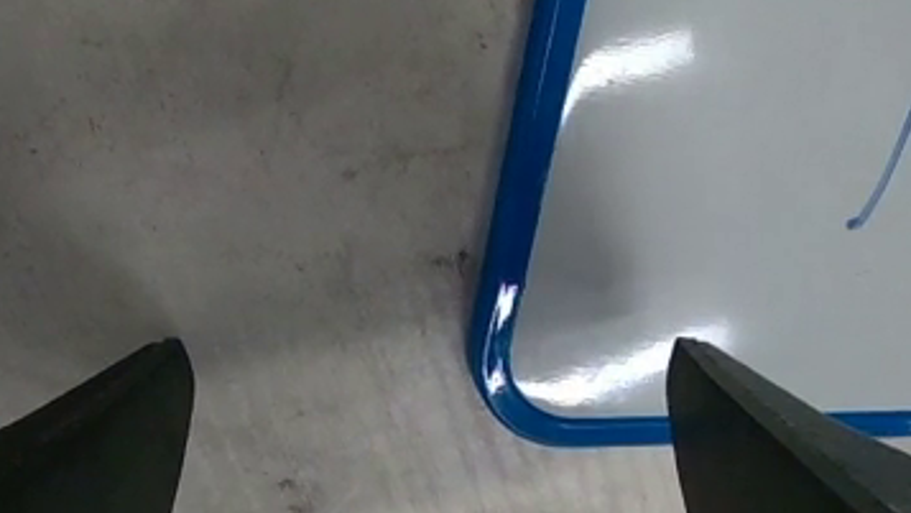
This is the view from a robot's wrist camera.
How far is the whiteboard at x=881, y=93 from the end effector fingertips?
About 8.7 cm straight-line.
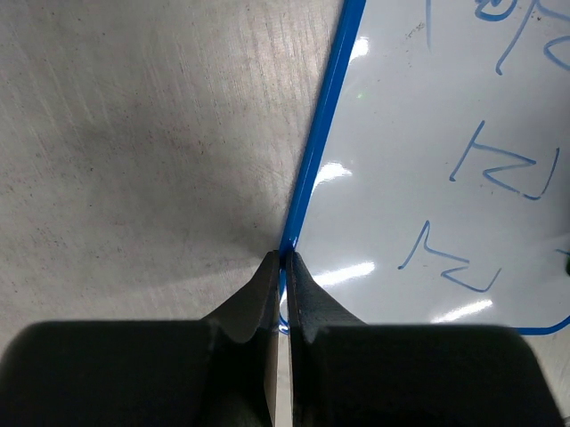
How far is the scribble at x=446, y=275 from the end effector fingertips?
About 9.3 cm straight-line.
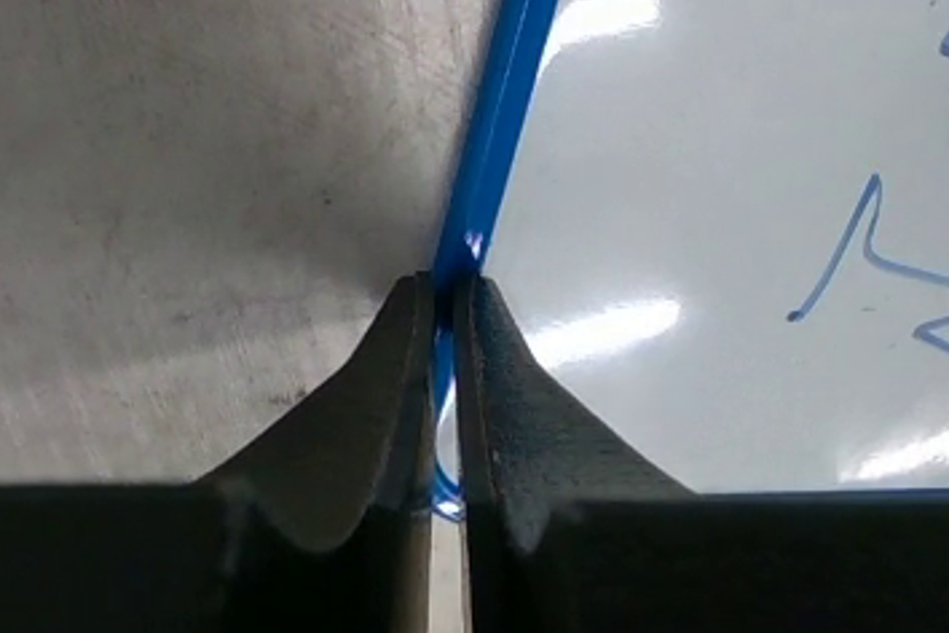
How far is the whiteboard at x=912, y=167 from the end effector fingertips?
About 8.0 cm straight-line.
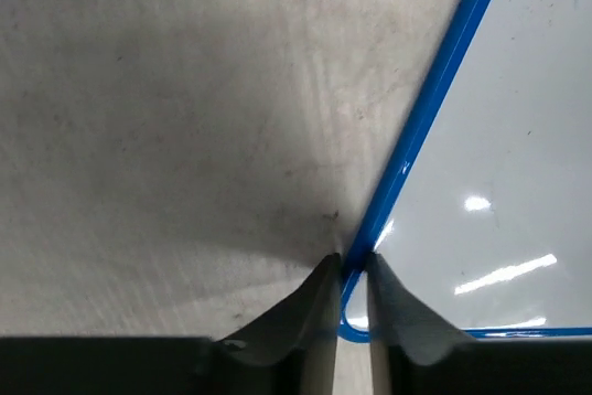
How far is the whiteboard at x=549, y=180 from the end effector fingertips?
About 8.5 cm straight-line.
